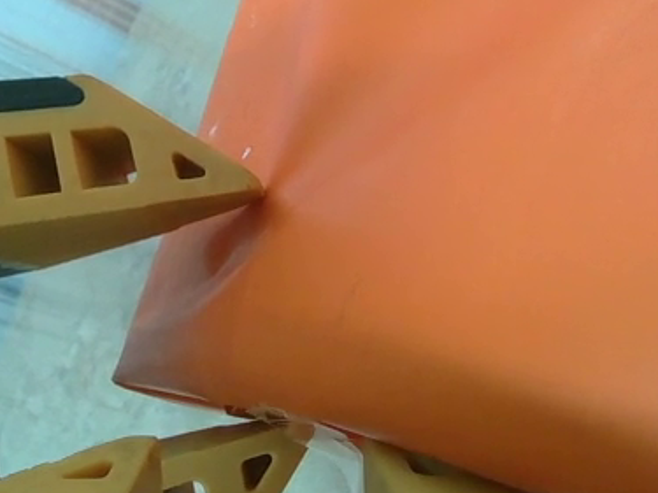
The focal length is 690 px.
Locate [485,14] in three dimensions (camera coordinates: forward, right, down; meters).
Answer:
(0.091, 0.020, -0.030)

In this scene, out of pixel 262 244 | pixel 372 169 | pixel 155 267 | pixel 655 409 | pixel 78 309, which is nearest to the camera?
pixel 655 409

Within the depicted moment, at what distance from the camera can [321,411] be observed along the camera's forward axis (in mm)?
94

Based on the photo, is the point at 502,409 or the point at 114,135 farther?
the point at 114,135

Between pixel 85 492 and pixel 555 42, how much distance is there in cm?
7.1

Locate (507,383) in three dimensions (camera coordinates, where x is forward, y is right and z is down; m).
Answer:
(0.068, 0.017, 0.013)

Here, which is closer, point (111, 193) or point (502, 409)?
point (502, 409)

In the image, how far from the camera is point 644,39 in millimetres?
69

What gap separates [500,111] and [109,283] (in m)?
0.375

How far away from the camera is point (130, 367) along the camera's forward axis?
15.0cm

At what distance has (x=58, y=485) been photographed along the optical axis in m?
0.075

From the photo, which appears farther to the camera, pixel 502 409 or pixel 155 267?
pixel 155 267

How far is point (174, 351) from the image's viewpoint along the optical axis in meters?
0.135

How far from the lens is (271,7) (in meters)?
0.161

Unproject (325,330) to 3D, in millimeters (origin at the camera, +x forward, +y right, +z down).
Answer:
(96, -1, 11)

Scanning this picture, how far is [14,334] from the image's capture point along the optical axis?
23.18 inches

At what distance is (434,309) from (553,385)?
1.8cm

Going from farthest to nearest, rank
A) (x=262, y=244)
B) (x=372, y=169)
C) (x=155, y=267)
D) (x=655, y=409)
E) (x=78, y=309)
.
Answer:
(x=78, y=309) → (x=155, y=267) → (x=262, y=244) → (x=372, y=169) → (x=655, y=409)

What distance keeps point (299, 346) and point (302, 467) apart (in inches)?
4.72

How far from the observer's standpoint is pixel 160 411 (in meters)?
0.301

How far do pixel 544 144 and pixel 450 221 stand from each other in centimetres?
1.4

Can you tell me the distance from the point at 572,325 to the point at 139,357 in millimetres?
106

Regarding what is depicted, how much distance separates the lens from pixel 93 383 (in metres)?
0.381
